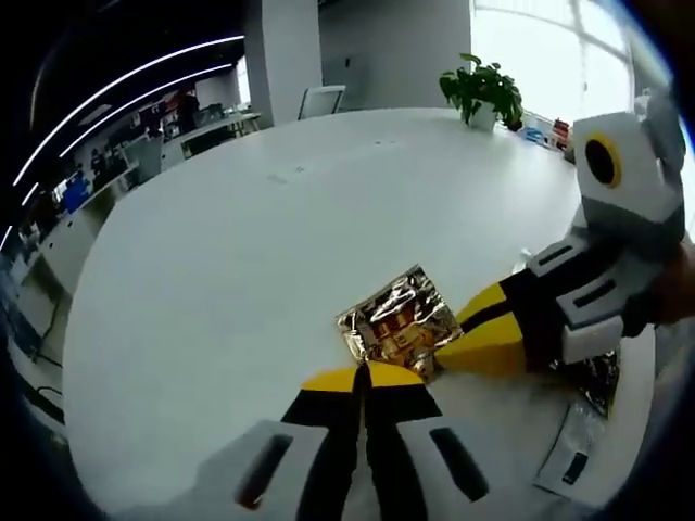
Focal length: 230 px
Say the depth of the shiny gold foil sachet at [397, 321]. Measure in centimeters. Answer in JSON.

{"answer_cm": 11.8}

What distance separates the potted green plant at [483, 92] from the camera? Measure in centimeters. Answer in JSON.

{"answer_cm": 57.3}

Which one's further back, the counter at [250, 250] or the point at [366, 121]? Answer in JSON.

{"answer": "point at [366, 121]"}

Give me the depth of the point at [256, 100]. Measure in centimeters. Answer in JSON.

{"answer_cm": 208.6}

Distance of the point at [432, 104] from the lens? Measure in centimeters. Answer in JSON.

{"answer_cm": 202.4}

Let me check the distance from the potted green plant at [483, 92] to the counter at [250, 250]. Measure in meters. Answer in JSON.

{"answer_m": 0.919}

